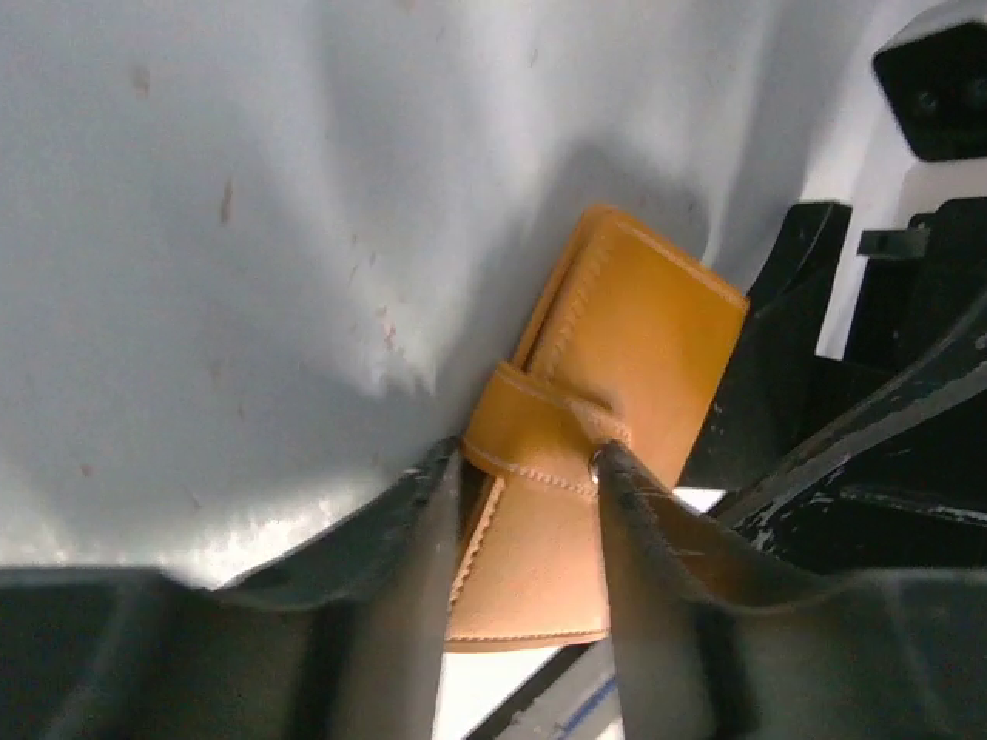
Question: What's the sideways correction so the jaws line up with the card holder @ (650, 339) (centimeters)? Round it. Tell me briefly.
Answer: Roughly 3cm right.

Question: How much farther forward along the tool axis is the card holder @ (650, 339) than the fingertips (centimeters)? Round it. Answer in a sentence.
Answer: I'd say 3cm.

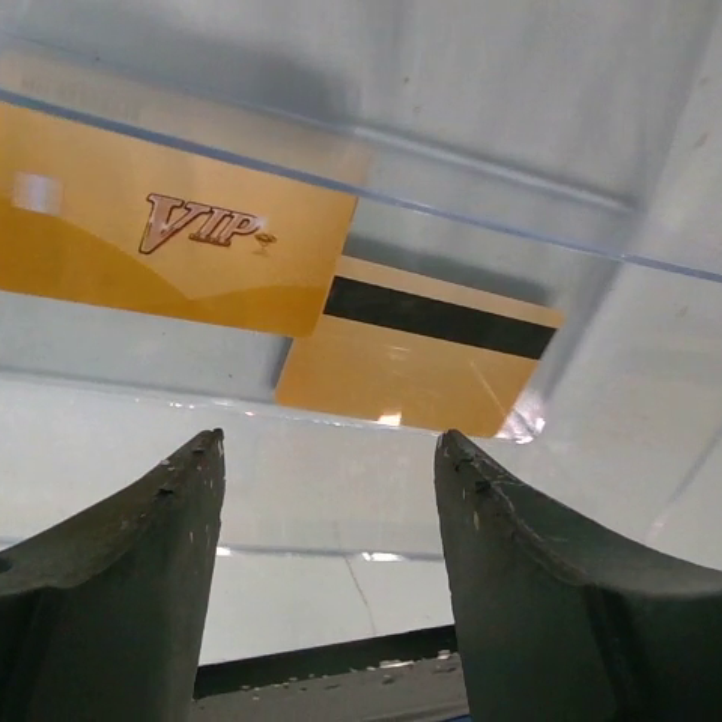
Question: What's the sideways correction so the jaws line up with the dark-striped card @ (414, 354) (centimeters)? Round it. Tell me briefly.
Answer: Roughly 3cm right.

Question: How much farther forward along the tool axis is the dark-striped card @ (414, 354) than the fingertips (centimeters)? Round it. Answer in a sentence.
Answer: I'd say 6cm.

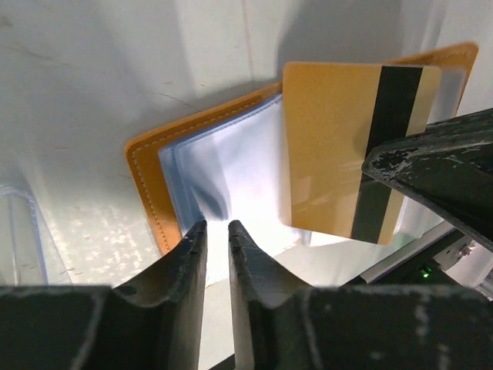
Question: What's the sideways correction so the jaws line up with the golden credit card @ (331, 146) (centimeters)? Round it. Tell me briefly.
Answer: Roughly 5cm right.

Question: How much farther forward along the tool axis is the golden credit card @ (331, 146) than the fingertips (centimeters)? Round it. Answer in a sentence.
Answer: I'd say 2cm.

